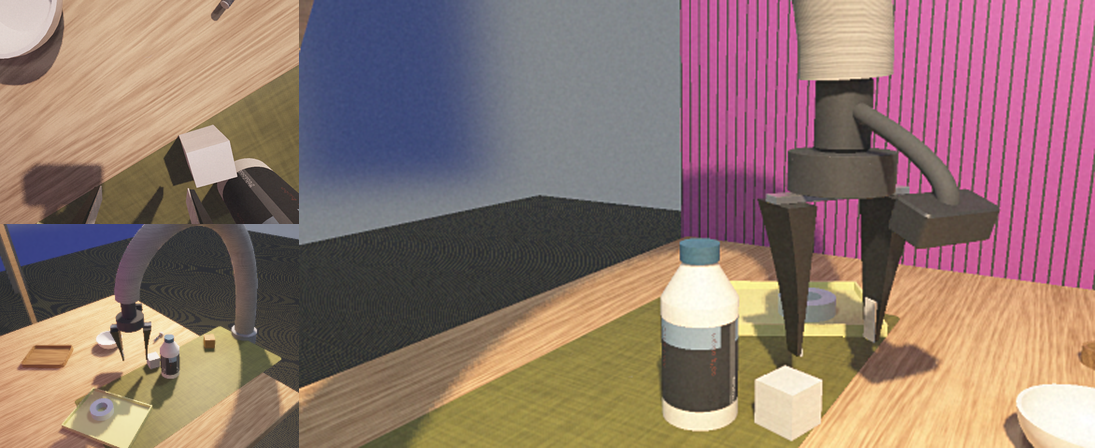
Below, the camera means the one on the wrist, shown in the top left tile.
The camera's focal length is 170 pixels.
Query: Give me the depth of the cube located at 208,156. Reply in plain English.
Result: The distance from the camera to the cube located at 208,156 is 0.138 metres.
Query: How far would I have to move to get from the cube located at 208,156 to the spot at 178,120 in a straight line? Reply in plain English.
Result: The real-world distance between the cube located at 208,156 and the spot at 178,120 is approximately 0.045 metres.
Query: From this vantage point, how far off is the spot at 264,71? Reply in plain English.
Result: From the viewpoint of this photo, the spot at 264,71 is 0.154 metres away.
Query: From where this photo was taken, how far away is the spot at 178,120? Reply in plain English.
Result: The spot at 178,120 lies at roughly 0.167 metres from the camera.
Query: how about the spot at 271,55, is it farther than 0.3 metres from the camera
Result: No.
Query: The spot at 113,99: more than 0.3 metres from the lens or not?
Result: No.
